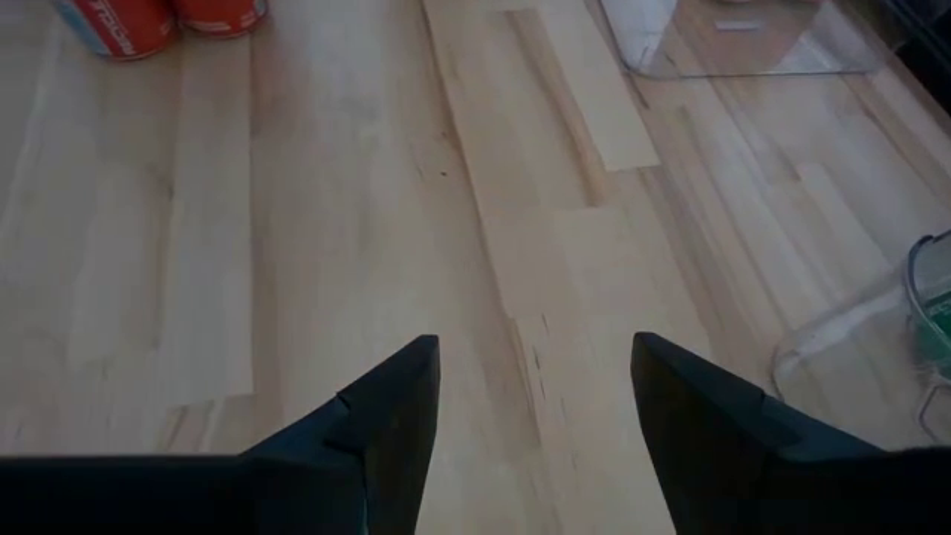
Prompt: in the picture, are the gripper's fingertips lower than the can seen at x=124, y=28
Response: yes

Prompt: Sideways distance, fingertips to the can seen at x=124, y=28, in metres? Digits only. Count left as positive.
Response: +0.253

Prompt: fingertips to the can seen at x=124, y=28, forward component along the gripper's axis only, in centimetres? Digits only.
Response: 26.5

